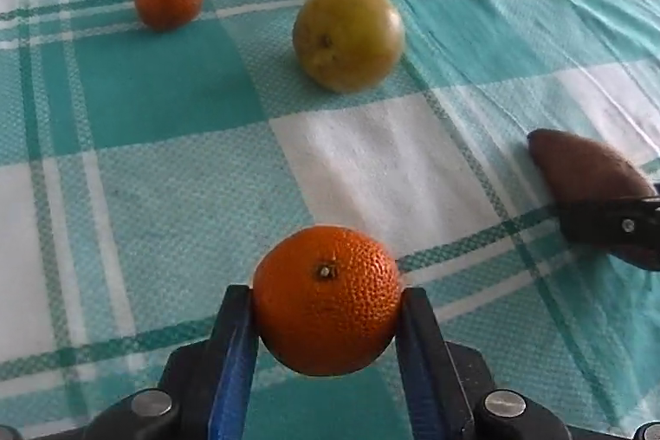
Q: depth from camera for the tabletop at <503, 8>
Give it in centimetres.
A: Roughly 32.5 centimeters.
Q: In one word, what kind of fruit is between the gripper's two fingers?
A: Orange
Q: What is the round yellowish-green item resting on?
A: On a checked cloth
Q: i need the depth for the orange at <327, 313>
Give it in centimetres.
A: Roughly 10.6 centimeters.
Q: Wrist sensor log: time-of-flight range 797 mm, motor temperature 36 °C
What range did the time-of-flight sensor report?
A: The time-of-flight sensor reported a range of 797 mm.
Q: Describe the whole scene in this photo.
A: A dark two-fingered gripper grips an orange fruit above a teal and white checked cloth. Behind it are a yellowish-green round item and another small orange fruit. At the right, a brown, tapered object sits behind a black part with a metal rivet or screw.
